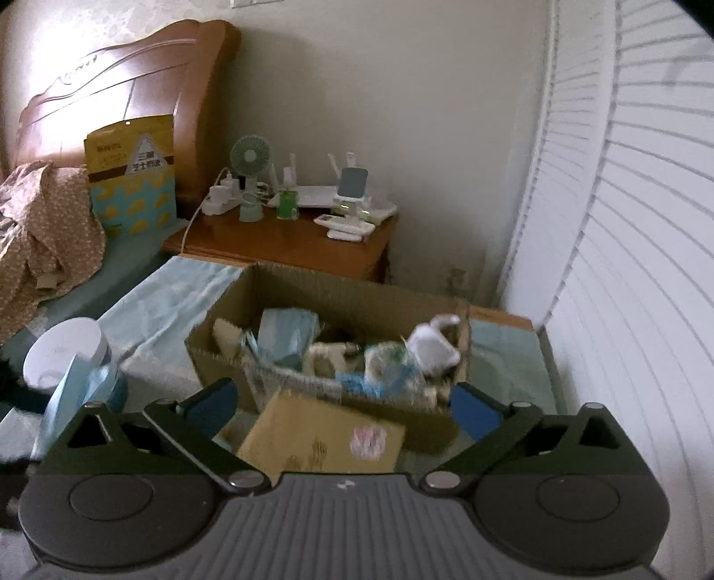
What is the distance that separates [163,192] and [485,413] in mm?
905

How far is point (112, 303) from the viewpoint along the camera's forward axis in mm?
584

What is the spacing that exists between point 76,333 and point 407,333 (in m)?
0.334

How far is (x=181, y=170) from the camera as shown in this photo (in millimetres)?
765

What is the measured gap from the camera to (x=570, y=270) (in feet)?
1.184

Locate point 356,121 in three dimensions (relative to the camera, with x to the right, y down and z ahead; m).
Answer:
(0.027, -0.496, 0.795)

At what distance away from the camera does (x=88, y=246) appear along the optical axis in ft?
1.981

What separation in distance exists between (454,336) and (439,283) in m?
0.716

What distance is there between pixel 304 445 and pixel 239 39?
3.325 feet

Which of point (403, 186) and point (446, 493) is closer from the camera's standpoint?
point (446, 493)

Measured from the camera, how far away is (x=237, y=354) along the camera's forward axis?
0.898 ft

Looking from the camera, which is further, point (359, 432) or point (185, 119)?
point (185, 119)

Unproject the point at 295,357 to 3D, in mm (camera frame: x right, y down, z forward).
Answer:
(-44, 44, 280)

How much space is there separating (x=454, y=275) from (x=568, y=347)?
0.655 meters

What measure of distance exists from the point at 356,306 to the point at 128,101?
3.510 feet

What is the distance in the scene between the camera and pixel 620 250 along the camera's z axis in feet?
0.787

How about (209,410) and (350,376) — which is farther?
(350,376)

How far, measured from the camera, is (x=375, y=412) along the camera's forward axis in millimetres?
216

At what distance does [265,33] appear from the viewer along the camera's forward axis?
691 millimetres

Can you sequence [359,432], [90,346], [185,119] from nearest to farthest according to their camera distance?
[359,432], [90,346], [185,119]

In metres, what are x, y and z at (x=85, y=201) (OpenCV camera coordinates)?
(-0.653, -0.262, 0.607)

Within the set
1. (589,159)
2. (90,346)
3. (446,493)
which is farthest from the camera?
(589,159)

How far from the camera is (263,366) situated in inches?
10.32
